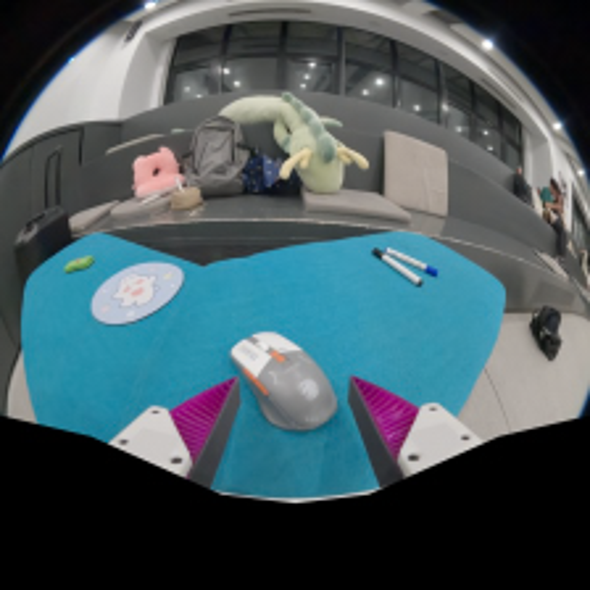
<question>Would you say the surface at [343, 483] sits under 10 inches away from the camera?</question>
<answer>Yes</answer>
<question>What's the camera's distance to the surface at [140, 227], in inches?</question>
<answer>27 inches</answer>
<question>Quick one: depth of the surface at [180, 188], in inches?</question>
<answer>34 inches</answer>
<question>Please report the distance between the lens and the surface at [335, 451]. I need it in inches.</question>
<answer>7 inches</answer>
